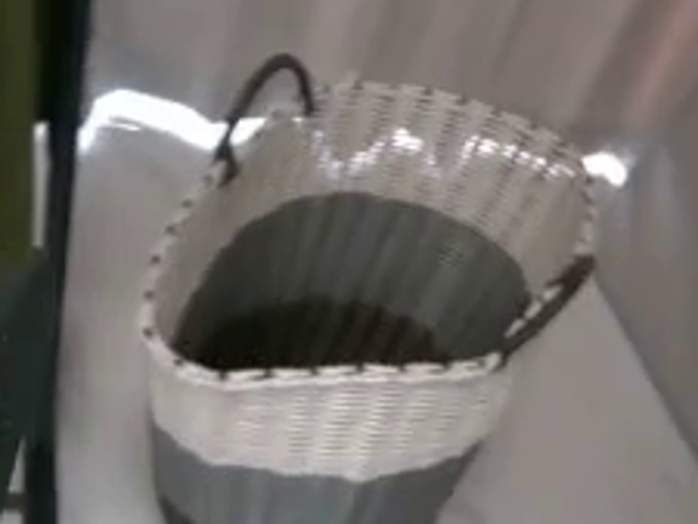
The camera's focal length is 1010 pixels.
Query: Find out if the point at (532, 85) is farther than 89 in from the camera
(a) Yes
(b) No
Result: b
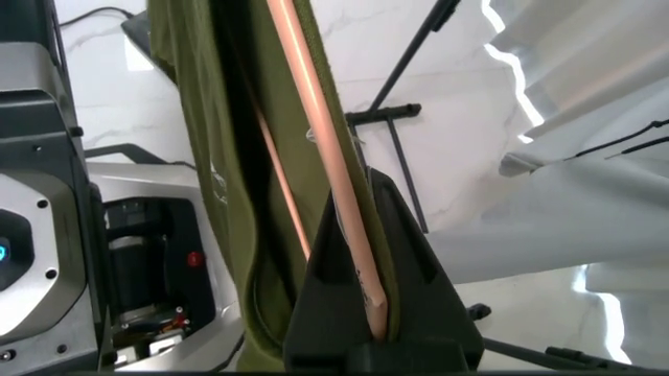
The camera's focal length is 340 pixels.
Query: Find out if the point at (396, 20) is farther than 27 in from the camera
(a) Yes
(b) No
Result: a
